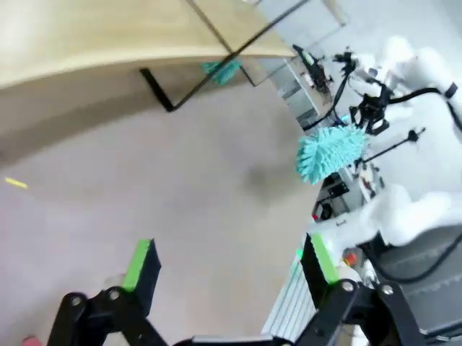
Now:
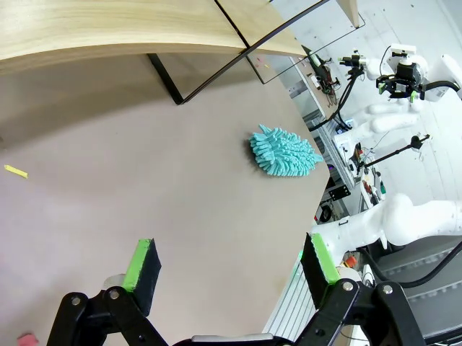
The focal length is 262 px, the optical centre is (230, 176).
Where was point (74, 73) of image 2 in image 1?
[67, 88]
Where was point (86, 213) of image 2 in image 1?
[84, 221]
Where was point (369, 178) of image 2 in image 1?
[367, 174]
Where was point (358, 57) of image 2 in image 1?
[349, 54]
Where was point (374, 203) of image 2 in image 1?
[373, 199]
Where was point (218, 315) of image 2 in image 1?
[215, 314]
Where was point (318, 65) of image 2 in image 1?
[311, 63]
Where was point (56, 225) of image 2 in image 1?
[56, 233]
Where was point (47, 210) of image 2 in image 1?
[47, 219]
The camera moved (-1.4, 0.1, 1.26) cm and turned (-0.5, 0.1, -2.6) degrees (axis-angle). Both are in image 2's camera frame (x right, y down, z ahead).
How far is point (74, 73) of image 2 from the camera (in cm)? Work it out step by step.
Match in image 1: (67, 88)
Lens distortion: too large to triangulate
Depth by eye ≈ 29.7 cm
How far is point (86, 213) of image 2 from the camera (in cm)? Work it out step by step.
Match in image 1: (84, 221)
Lens distortion: too large to triangulate
Depth by eye ≈ 25.7 cm
